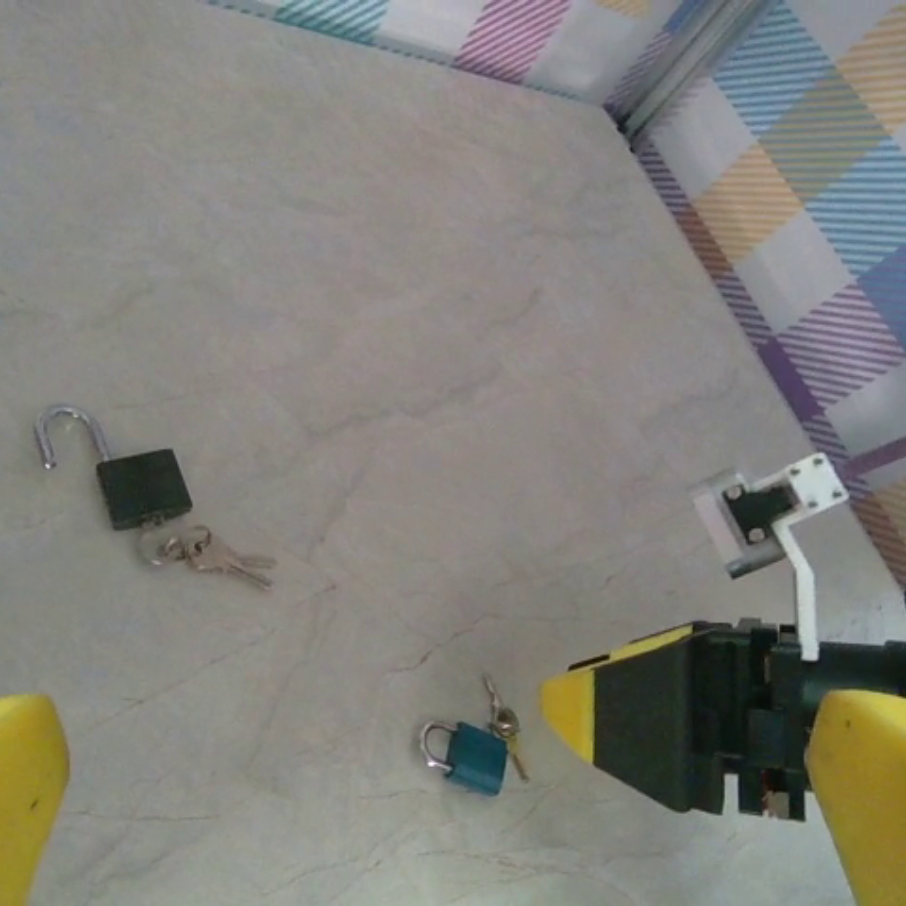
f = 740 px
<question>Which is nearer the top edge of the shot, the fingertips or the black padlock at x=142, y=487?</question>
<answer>The black padlock at x=142, y=487 is nearer the top of the shot than the fingertips.</answer>
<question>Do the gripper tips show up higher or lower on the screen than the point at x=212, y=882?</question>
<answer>In the 2D image, the gripper tips appear higher than the point at x=212, y=882.</answer>
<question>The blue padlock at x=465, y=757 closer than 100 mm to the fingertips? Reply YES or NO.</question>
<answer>NO.</answer>
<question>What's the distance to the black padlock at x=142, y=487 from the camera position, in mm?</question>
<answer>In camera coordinates, the black padlock at x=142, y=487 has a depth of 304 mm.</answer>
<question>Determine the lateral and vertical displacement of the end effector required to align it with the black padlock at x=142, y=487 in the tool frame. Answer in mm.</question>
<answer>To center the black padlock at x=142, y=487 on the tool axis, the gripper moves 119 mm to the left and 73 mm down.</answer>
